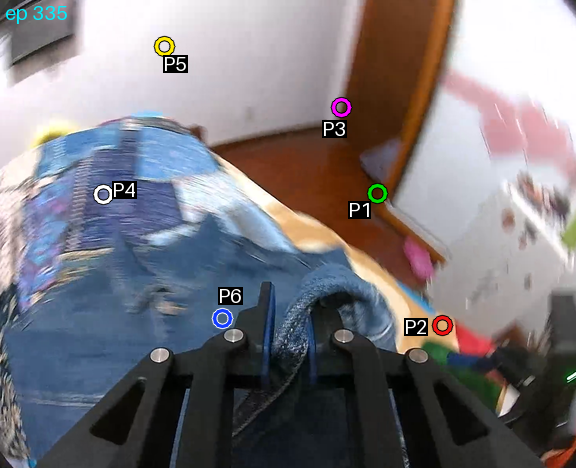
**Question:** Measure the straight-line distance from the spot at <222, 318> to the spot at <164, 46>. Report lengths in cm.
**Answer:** Roughly 133.1 centimeters in a straight line.

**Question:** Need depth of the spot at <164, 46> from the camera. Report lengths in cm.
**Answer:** The spot at <164, 46> sits about 84.0 centimeters away.

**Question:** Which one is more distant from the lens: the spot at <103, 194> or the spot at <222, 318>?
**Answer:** The spot at <103, 194> lies farther out.

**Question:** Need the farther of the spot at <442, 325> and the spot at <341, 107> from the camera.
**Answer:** The spot at <341, 107> sits farther back.

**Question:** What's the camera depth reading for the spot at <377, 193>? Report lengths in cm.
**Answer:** 146.7 centimeters or so.

